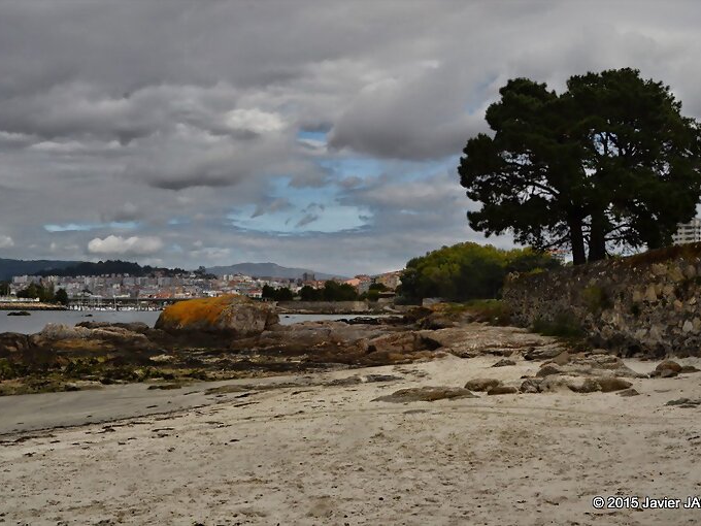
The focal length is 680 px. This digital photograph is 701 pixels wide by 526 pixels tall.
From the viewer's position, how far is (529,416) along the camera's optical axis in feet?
29.9

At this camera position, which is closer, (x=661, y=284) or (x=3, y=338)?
(x=661, y=284)

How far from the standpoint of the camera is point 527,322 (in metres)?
28.4

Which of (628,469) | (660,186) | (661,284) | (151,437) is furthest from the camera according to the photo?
(660,186)

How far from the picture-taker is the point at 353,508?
583cm

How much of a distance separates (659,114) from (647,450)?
24685mm

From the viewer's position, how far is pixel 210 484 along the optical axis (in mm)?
6840

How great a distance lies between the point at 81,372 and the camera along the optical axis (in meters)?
20.6

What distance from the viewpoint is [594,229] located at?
28775 millimetres

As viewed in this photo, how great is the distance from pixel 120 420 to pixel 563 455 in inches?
329

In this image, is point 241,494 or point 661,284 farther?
point 661,284

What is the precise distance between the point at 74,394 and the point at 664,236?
2401 centimetres

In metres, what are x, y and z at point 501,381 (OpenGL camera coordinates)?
(2.84, -2.22, -12.81)

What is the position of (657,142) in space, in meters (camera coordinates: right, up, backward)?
(12.69, 4.97, -28.33)

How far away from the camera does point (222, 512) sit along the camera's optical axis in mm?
5897

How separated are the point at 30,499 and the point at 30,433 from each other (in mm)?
5229

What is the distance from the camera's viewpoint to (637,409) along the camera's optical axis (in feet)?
30.1

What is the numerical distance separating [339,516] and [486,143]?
26789 millimetres

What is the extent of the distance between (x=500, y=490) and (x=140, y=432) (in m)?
6.15

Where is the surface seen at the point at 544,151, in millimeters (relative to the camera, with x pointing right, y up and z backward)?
(7917, 4558, -27799)

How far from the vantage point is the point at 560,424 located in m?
8.52

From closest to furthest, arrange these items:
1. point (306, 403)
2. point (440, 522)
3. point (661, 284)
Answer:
point (440, 522)
point (306, 403)
point (661, 284)
